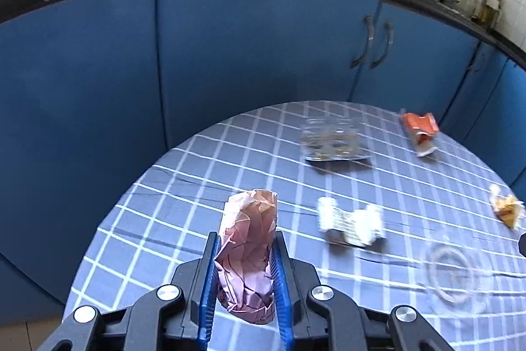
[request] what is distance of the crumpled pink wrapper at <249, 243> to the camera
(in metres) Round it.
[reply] ~0.10 metres
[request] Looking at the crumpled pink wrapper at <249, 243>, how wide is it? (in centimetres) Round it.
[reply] ~2 centimetres
